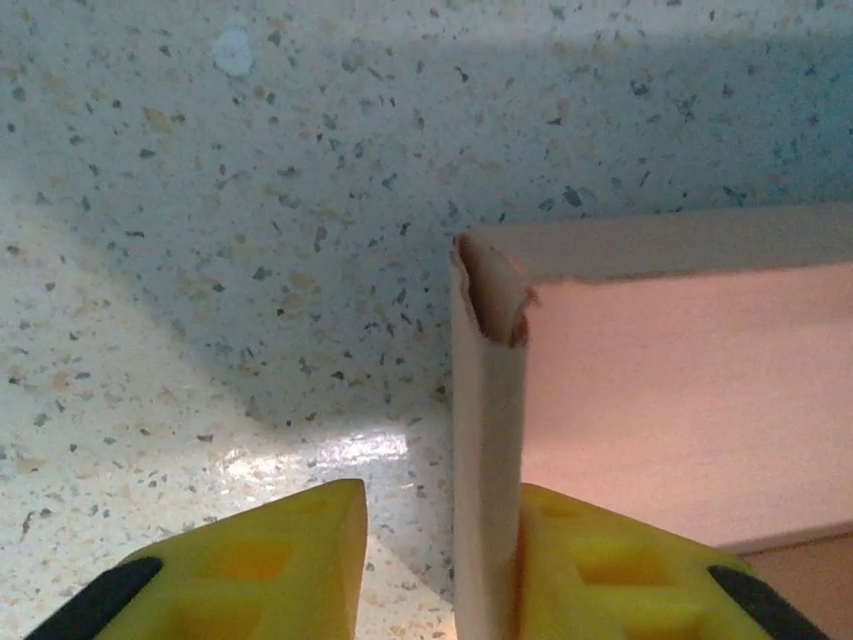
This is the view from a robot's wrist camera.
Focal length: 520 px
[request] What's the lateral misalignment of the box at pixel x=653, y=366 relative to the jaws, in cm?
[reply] 5 cm right, more or less.
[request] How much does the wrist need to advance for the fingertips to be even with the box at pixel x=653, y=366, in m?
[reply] Looks like 0.04 m.
